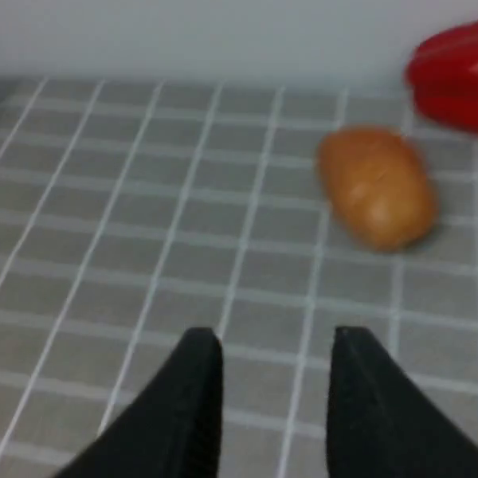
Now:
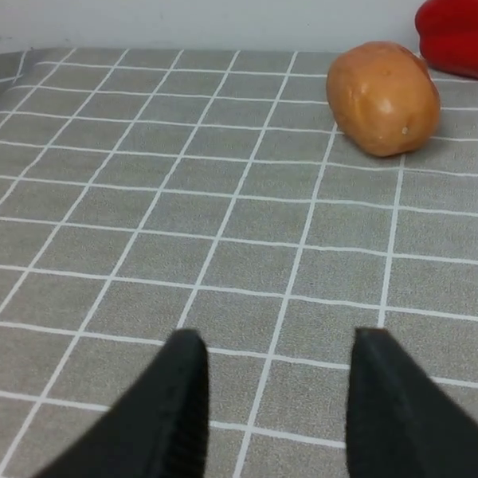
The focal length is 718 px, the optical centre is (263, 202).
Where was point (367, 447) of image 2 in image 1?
on the gripper
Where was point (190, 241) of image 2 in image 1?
hidden
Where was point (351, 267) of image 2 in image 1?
hidden
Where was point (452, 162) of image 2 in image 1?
[450, 254]
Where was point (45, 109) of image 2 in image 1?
[20, 170]
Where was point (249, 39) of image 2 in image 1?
[234, 71]
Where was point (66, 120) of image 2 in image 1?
[45, 187]
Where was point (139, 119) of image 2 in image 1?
[123, 186]
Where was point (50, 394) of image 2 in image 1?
out of view
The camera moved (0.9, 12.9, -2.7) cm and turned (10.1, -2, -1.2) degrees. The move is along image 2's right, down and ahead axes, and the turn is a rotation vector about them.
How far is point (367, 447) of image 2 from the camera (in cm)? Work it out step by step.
In image 1: it moves with the camera, so can't triangulate
Depth by eye ≈ 10.2 cm
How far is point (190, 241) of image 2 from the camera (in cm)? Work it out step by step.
In image 1: hidden, so can't triangulate
Depth by eye ≈ 39.1 cm
